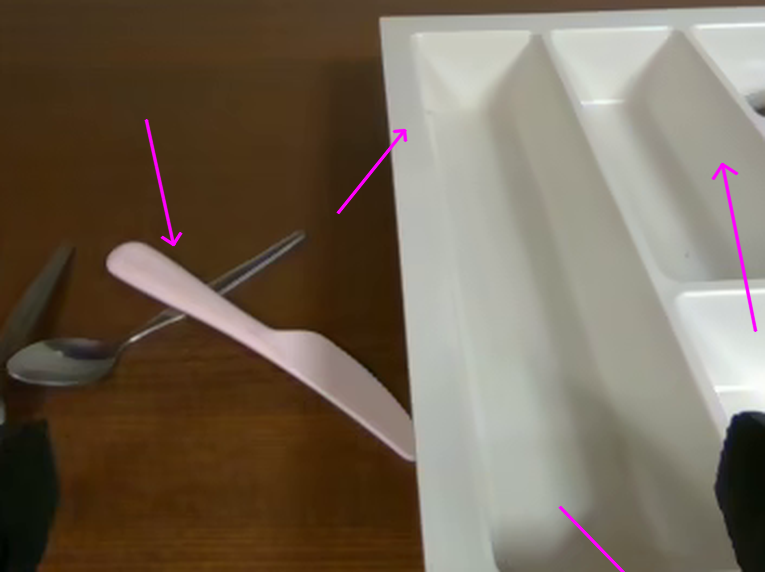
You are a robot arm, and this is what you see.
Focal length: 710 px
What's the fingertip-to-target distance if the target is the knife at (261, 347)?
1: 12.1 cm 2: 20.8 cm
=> 2
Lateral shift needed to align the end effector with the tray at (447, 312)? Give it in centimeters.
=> 2.0 cm to the right
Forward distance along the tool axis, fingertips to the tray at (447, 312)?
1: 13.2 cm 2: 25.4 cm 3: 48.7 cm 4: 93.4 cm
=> 1
